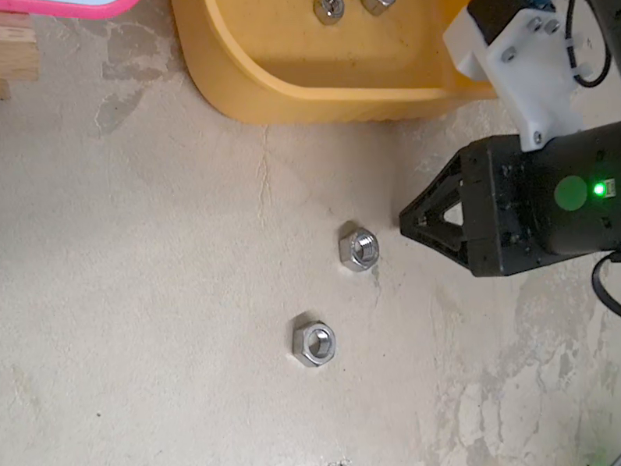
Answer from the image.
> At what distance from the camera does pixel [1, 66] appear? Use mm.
~213 millimeters
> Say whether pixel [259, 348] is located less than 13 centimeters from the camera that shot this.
No
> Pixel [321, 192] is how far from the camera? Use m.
~0.346 meters
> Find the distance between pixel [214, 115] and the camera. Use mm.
~316 millimeters
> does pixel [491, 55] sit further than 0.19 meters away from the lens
Yes
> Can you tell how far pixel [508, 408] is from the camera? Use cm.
~39.8 centimeters
